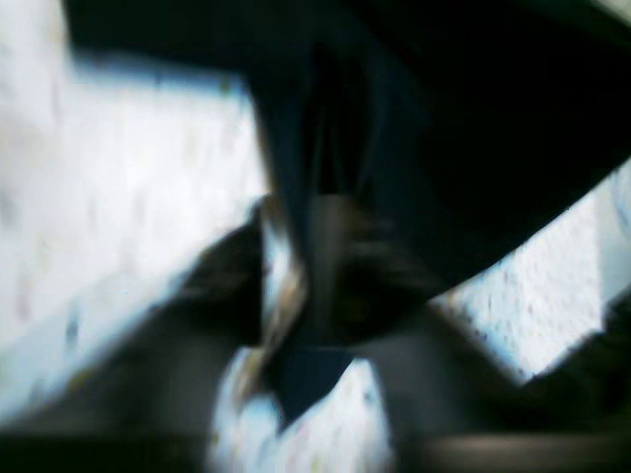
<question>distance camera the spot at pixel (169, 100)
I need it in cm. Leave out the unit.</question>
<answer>16.7</answer>
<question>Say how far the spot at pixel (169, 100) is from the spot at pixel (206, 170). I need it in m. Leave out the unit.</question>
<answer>0.036</answer>
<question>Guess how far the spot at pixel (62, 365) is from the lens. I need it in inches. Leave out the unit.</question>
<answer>5.5</answer>
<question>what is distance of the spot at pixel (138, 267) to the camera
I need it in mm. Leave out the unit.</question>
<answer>159</answer>
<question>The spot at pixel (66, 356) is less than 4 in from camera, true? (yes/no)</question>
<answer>no</answer>
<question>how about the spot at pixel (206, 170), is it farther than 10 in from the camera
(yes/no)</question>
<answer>no</answer>
